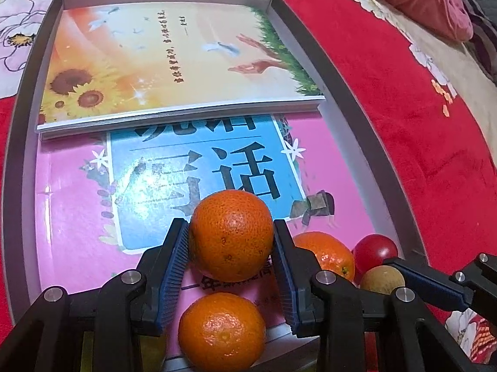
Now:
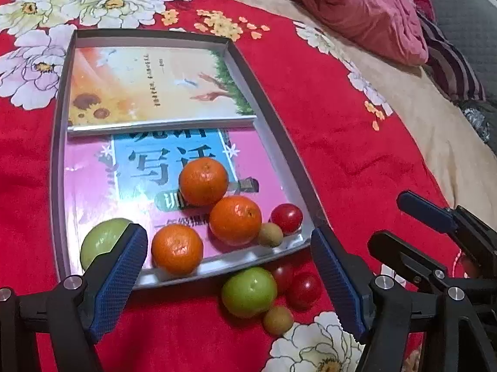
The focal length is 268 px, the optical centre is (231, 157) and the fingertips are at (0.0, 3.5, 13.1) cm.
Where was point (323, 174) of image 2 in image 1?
[404, 179]
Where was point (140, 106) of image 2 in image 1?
[152, 83]
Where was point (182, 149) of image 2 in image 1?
[221, 151]
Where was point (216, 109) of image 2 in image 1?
[267, 86]
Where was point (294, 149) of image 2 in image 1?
[383, 149]
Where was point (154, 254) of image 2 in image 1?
[184, 346]
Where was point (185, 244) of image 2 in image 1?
[236, 326]
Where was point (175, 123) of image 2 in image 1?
[207, 110]
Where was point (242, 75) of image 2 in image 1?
[296, 40]
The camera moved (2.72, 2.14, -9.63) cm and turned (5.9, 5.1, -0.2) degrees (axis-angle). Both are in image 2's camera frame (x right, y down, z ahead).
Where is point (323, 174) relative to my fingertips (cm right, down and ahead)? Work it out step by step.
Match in image 1: (404, 179)
Lens distortion: too large to triangulate
Estimated depth ≈ 30.9 cm
Right of the camera ≈ 11.0 cm
Down from the camera ≈ 2.1 cm
From the fingertips = (right, down, depth) − fingertips = (11.0, 2.1, 30.9) − (0.0, 3.5, 13.1) = (11.0, -1.4, 17.8) cm
Between the fingers? no
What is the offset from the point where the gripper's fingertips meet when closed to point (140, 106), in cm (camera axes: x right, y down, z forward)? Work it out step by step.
Match in image 1: (152, 83)
Lens distortion: too large to triangulate
Estimated depth ≈ 26.1 cm
Right of the camera ≈ -9.4 cm
Down from the camera ≈ -5.3 cm
From the fingertips = (right, down, depth) − fingertips = (-9.4, -5.3, 26.1) − (0.0, 3.5, 13.1) = (-9.4, -8.8, 13.0) cm
Between the fingers? no
